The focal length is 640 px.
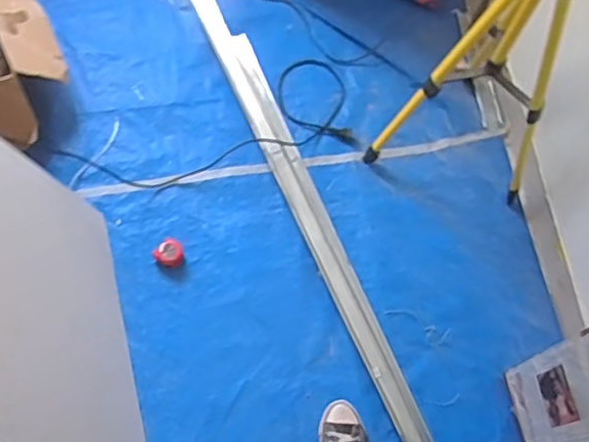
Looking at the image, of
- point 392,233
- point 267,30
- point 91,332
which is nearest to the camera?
point 91,332

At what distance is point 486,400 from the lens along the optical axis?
1.444m

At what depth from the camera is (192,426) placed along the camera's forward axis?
4.496ft

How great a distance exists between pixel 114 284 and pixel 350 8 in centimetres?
99.1

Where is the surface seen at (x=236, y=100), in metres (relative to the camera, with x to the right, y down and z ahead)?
(-0.152, -0.302, 1.689)

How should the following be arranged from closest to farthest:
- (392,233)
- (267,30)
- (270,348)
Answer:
(270,348) → (392,233) → (267,30)

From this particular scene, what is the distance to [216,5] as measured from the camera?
1.743 m

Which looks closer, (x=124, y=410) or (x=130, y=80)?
(x=124, y=410)

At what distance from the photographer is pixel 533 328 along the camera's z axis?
1.528 metres

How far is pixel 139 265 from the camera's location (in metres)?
1.494

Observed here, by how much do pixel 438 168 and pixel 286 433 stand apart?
0.776m

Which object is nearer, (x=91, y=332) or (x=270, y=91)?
(x=91, y=332)

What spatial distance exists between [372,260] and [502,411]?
450 mm

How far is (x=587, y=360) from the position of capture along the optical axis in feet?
3.785

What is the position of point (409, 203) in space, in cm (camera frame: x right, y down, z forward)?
(27.9, -3.8, 163.9)

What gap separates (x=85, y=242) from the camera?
4.545ft

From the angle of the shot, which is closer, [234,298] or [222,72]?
[234,298]

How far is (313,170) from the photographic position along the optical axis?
1.670 metres

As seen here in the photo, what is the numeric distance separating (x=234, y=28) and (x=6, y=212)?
852mm

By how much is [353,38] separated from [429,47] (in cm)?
20.2

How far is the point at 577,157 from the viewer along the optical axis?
1469mm

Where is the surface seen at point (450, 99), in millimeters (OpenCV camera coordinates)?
(400, -308, 1783)

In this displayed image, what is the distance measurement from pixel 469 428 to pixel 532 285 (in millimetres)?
381
